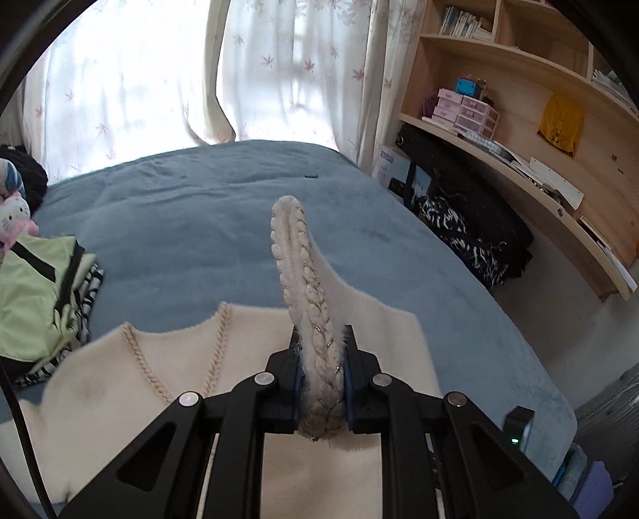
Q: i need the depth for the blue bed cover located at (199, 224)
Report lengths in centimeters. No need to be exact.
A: Roughly 50 cm.
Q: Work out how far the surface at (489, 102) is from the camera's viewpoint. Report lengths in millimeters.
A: About 652 mm.
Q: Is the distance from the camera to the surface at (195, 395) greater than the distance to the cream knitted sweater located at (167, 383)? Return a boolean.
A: false
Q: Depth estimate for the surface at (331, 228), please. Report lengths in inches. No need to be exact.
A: 23 in or so.
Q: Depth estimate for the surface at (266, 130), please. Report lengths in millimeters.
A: It's roughly 982 mm from the lens.
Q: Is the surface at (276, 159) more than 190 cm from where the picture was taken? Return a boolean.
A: false
